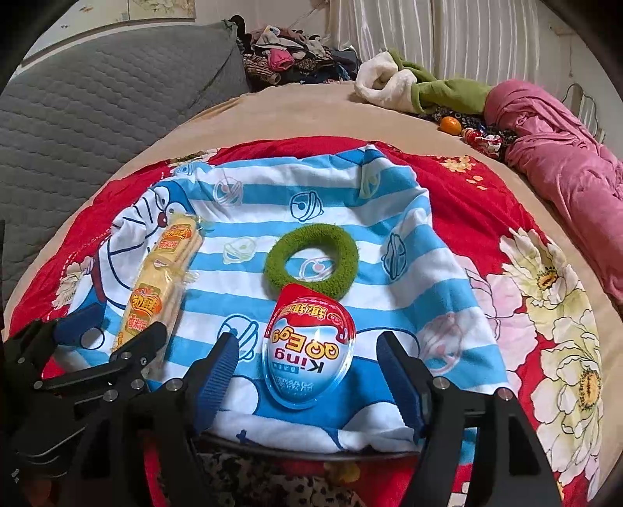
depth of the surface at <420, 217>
Approximately 6.3in.
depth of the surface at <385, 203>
Approximately 8.0in.
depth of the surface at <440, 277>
Approximately 5.2in.
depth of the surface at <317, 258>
Approximately 8.2in.
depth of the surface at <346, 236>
Approximately 7.5in.
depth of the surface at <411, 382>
Approximately 3.1in.
